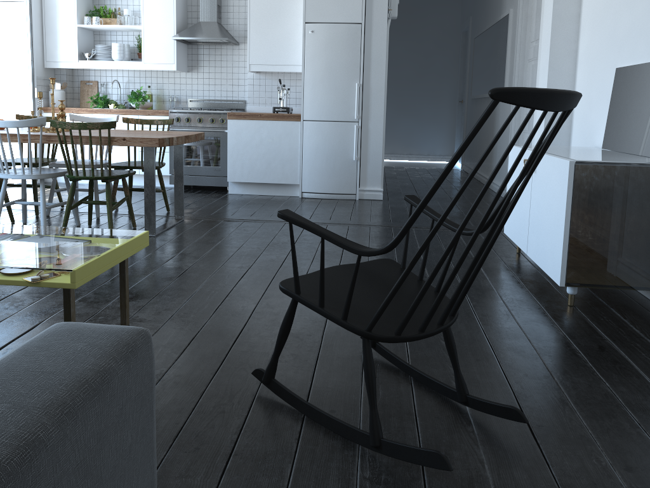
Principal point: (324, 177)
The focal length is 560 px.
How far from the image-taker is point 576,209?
6971 mm

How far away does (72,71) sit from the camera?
6860mm

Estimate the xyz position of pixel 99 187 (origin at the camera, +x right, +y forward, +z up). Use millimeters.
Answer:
(-2547, 6309, -111)

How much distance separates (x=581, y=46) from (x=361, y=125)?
2.50 m

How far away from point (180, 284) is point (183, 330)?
2.03 feet

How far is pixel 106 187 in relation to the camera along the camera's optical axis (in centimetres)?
391

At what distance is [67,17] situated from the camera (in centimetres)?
640

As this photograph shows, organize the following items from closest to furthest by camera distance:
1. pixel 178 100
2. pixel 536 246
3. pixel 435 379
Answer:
pixel 435 379
pixel 536 246
pixel 178 100

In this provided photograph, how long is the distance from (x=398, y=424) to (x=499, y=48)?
5852 mm

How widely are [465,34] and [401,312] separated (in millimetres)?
9033

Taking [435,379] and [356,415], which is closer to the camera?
[356,415]

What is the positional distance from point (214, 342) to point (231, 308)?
38 centimetres

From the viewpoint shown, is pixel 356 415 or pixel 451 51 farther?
pixel 451 51

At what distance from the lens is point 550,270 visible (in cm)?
285

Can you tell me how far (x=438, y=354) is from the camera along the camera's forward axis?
2.19 metres

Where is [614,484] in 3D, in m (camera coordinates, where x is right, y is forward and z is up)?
(0.75, 1.45, -0.79)

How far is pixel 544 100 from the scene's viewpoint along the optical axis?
1250 mm

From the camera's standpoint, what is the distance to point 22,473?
29.1 inches

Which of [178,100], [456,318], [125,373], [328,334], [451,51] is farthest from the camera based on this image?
[451,51]

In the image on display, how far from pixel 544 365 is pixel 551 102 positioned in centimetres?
127

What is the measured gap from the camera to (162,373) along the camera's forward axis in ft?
6.50

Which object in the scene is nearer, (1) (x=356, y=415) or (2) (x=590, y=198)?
(1) (x=356, y=415)

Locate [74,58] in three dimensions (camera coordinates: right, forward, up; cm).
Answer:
(-289, 645, 137)
